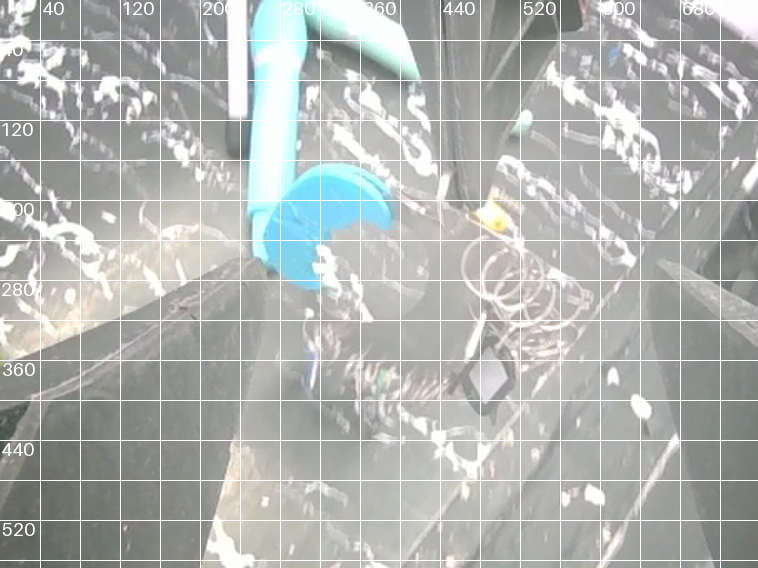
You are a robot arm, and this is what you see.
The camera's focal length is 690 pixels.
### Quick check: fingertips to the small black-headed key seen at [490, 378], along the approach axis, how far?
33 millimetres

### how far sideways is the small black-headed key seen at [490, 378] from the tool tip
right: 12 millimetres

